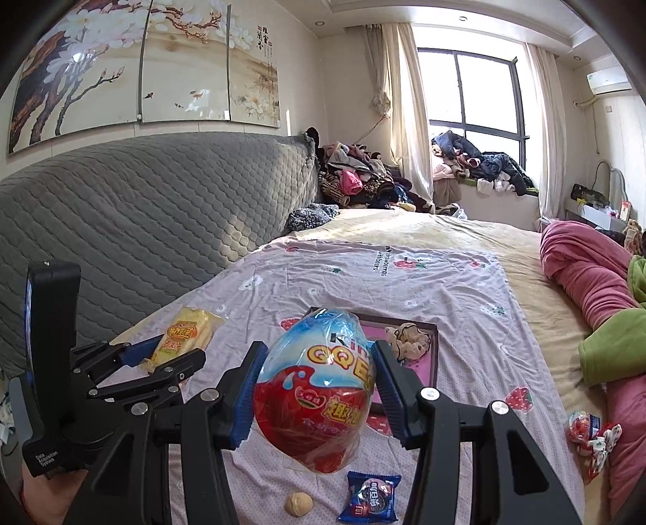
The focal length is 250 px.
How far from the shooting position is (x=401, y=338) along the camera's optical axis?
0.47m

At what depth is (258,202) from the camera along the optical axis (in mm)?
1184

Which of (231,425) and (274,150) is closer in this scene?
(231,425)

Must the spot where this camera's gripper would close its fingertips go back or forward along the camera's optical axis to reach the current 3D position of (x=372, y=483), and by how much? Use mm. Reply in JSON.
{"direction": "forward", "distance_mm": 102}

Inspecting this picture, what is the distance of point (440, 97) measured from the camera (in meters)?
2.34

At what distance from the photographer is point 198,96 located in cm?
90.1

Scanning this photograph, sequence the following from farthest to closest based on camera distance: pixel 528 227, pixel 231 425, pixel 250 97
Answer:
1. pixel 528 227
2. pixel 250 97
3. pixel 231 425

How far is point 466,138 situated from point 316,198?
247.4 cm

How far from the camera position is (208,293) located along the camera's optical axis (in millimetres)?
710

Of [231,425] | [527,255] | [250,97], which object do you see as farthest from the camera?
[250,97]

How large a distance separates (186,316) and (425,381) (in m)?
0.41

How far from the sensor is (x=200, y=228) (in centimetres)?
86.1

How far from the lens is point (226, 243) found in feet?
3.25

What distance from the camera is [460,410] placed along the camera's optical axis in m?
0.07

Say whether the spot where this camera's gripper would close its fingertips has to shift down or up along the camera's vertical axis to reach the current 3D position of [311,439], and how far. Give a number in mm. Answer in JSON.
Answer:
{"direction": "down", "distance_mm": 22}

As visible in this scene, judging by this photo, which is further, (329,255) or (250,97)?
(250,97)

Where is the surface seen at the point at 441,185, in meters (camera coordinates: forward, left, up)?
(2.298, -1.298, 1.039)

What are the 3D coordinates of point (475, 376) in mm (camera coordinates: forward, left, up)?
(383, -296, -181)

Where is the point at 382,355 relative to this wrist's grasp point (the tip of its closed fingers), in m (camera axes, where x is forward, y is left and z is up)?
(-0.029, -0.025, 0.005)

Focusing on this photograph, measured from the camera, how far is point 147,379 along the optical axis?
12.8 cm

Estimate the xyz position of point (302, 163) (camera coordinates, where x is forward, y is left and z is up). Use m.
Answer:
(1.596, 0.130, 0.836)

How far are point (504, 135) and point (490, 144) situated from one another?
0.29 meters

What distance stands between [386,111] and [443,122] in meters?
1.07

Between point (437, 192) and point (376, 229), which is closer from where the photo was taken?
point (376, 229)

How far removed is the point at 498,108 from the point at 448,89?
0.75 metres

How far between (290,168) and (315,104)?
136.7 centimetres

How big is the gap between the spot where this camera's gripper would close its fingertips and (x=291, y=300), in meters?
0.56
